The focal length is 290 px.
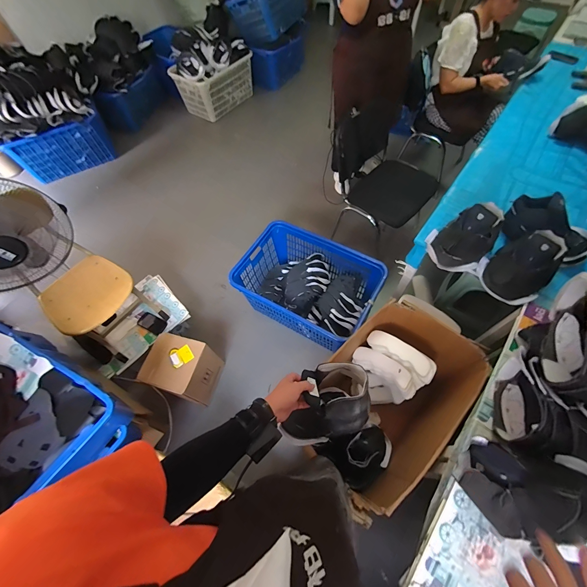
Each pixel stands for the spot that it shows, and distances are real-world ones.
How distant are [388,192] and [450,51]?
88.3 centimetres

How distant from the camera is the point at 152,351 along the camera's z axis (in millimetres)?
1380

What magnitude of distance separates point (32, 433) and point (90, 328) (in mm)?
407

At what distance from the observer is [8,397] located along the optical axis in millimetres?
1003

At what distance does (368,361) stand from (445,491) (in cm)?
61.2

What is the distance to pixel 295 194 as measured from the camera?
89.09 inches

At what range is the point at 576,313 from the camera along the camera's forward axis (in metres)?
0.689

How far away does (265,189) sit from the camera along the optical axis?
2.363 metres

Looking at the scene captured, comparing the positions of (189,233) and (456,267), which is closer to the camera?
(456,267)

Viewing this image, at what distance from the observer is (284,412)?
629 mm

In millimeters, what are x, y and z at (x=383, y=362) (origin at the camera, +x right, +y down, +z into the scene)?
(400, 308, 1272)

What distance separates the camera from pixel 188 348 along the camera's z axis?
1364mm

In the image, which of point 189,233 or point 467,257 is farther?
point 189,233

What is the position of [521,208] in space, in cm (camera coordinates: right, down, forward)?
(80.3, -29.9, 101.2)

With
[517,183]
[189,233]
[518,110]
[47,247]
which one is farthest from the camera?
[189,233]

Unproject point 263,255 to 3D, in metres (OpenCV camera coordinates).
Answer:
(-0.180, -0.230, 1.736)

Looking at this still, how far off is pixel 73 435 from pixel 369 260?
1.397m

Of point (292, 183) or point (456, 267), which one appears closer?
point (456, 267)

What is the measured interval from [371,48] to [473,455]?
188.5cm

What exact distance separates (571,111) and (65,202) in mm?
3155

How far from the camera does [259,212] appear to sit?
2248 millimetres

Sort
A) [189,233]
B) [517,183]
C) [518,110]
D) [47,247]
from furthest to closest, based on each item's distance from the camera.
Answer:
[189,233]
[518,110]
[517,183]
[47,247]

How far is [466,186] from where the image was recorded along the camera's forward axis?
125.5 centimetres
